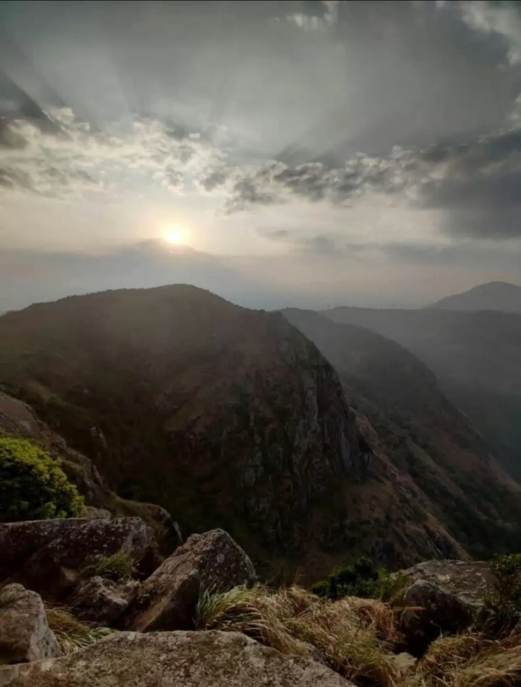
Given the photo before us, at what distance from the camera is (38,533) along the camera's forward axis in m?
6.41

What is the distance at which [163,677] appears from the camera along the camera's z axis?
3.02 meters

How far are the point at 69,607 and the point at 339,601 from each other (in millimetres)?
3867

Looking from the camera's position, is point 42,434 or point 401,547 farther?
point 401,547

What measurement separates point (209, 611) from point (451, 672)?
258cm

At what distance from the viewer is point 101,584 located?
18.4 ft

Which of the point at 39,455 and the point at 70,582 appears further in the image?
the point at 39,455

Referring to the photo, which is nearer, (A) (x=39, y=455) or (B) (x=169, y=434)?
(A) (x=39, y=455)

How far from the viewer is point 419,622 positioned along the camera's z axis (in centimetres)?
536

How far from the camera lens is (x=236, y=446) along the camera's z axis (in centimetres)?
5400

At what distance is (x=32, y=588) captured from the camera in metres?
5.78

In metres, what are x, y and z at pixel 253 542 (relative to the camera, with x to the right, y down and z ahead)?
(-0.87, 24.73, 49.41)

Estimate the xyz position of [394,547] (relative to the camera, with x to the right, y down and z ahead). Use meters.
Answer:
(18.80, 28.55, 55.69)

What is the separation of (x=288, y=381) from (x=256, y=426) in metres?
9.96

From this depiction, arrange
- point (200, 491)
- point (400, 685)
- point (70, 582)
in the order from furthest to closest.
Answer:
1. point (200, 491)
2. point (70, 582)
3. point (400, 685)

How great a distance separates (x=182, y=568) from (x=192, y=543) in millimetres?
882

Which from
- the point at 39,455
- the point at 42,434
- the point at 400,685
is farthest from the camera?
the point at 42,434

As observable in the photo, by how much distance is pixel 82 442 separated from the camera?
35.7 metres

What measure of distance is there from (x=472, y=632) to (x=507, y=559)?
1303mm

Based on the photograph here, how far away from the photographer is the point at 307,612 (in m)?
5.07

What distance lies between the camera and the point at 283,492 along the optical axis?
5609 centimetres

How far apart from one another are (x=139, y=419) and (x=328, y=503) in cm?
3187

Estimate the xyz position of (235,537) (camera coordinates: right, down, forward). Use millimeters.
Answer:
(-2963, 22741, 46562)
